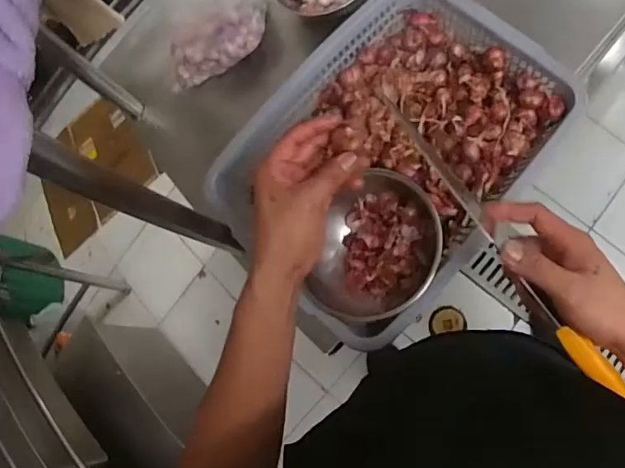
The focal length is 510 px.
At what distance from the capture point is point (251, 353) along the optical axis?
44.0 centimetres

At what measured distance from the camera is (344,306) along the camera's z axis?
0.59 meters

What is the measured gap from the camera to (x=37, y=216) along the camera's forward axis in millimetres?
1857

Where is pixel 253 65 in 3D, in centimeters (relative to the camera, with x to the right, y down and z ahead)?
(-10.3, -26.5, 78.4)

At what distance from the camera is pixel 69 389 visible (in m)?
1.29

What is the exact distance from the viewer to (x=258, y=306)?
0.44 meters

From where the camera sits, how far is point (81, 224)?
6.104ft

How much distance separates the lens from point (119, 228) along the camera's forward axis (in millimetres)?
1823

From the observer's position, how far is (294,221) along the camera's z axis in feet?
1.45

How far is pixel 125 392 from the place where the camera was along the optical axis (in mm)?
1239
